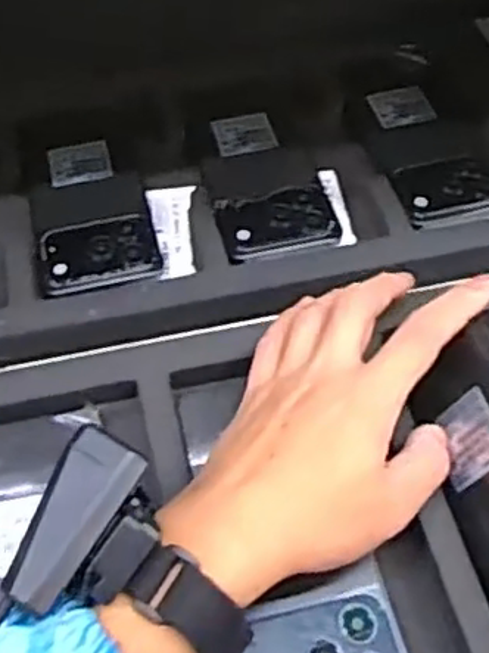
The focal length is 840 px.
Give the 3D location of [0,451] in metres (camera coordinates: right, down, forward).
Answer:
(-0.125, 0.063, 0.436)

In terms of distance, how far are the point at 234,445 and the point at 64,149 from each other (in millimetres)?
263

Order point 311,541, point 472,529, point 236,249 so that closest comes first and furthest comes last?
point 311,541 < point 472,529 < point 236,249

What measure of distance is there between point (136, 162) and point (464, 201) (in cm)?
21.6

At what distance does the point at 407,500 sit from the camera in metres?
0.39

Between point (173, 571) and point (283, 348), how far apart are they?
132 mm

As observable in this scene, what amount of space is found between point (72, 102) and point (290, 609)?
348 mm

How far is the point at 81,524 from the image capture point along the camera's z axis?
32.5cm

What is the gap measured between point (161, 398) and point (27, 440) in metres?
0.07

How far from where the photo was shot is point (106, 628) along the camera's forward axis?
32.6 cm

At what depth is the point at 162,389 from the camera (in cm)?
44.1

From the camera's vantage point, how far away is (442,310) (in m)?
0.41

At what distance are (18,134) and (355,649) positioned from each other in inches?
14.67

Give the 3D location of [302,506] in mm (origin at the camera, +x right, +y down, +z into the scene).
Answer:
(23, 72, 360)

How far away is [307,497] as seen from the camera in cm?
36.1

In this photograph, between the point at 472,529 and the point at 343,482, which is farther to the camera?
the point at 472,529

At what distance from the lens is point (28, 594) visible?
0.32m

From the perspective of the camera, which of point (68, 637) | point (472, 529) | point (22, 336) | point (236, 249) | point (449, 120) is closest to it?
point (68, 637)

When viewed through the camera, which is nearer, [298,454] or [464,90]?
[298,454]

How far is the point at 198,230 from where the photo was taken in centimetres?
52.5

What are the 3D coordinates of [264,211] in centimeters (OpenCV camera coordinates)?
(1.2, -7.3, 52.5)

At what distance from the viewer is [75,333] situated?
0.47 m

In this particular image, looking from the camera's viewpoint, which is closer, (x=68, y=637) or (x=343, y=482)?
(x=68, y=637)
